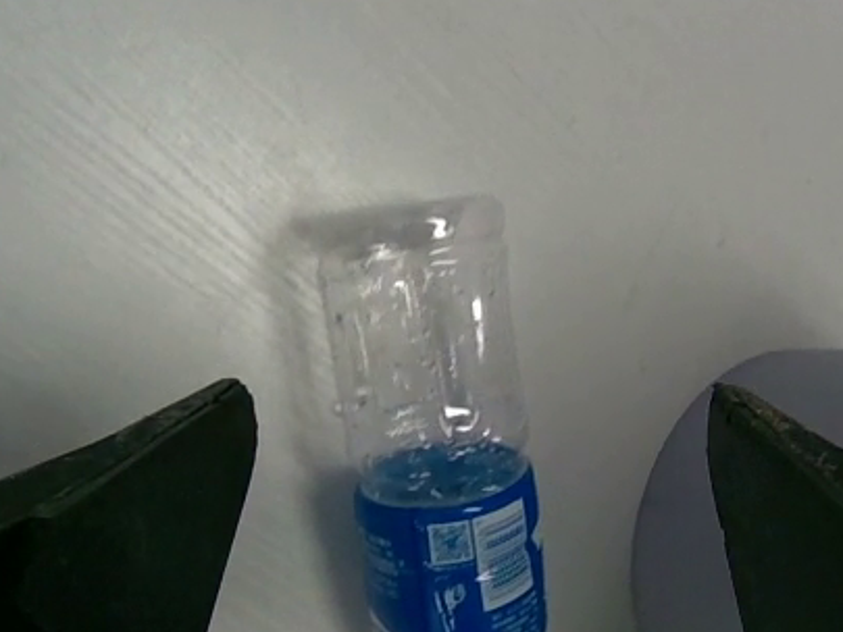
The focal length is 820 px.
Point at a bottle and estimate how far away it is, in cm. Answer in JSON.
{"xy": [413, 279], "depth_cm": 31.4}
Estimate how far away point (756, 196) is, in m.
0.40
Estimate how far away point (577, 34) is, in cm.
34.5
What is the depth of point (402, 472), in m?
0.27
